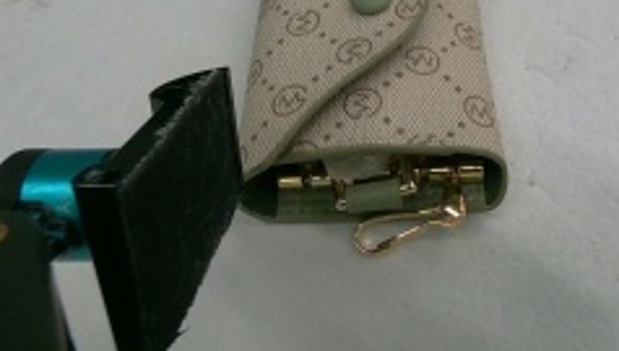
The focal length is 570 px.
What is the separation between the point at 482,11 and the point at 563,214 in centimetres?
7.3

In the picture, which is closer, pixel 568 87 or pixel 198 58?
pixel 568 87

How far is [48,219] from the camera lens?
0.272ft

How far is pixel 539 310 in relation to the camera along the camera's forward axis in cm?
11.9

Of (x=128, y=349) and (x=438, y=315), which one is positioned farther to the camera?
(x=438, y=315)

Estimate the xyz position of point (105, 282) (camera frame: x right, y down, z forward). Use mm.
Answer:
(-25, 13, 76)

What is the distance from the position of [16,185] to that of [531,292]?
0.325 feet

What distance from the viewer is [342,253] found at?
0.440 ft

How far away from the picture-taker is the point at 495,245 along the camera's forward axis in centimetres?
12.8

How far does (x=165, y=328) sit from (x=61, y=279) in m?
0.066

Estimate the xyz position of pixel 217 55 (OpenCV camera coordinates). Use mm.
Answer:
(-27, -36, 174)

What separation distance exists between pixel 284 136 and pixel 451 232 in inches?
1.81

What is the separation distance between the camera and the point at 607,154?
135mm

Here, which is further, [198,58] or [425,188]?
[198,58]

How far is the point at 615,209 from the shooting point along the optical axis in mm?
127

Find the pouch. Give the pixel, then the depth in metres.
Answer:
[370, 81], 0.126 metres

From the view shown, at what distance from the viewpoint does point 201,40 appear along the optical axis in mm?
179

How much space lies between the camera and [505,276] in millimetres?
124
